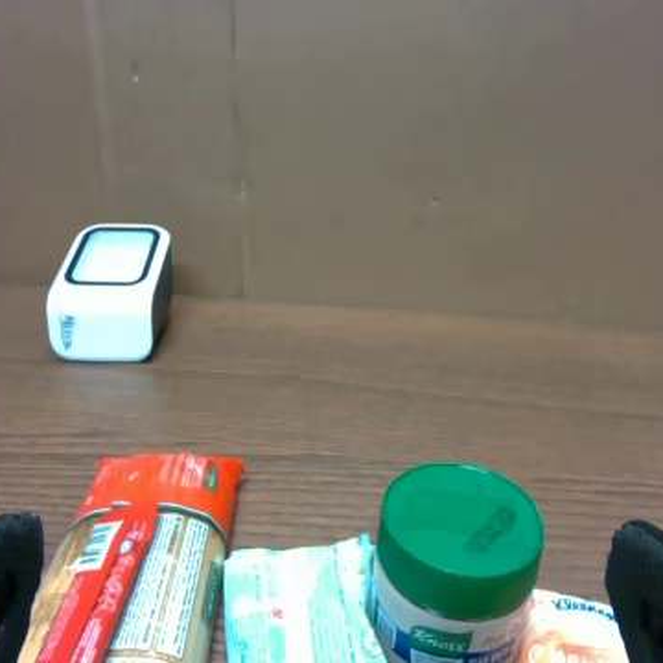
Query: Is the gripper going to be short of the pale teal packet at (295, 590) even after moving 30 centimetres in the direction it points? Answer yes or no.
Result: no
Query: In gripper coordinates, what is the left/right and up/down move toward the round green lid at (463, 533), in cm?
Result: The sideways and vertical offset from the gripper's axis to the round green lid at (463, 533) is 5.3 centimetres to the right and 9.8 centimetres down.
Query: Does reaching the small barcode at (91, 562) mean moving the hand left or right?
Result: Left, I think.
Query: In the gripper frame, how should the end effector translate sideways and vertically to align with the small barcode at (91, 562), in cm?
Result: Aligning the claw with the small barcode at (91, 562) in the tool frame takes 10.6 centimetres to the left and 13.6 centimetres down.
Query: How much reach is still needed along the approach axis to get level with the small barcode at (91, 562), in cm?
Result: 12.8 centimetres ahead.
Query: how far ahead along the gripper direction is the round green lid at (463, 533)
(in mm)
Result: Around 107 millimetres to go.
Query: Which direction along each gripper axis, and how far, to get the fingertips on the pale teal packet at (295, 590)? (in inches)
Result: Go 0.6 inches to the left, 6.1 inches down and 5.1 inches forward.
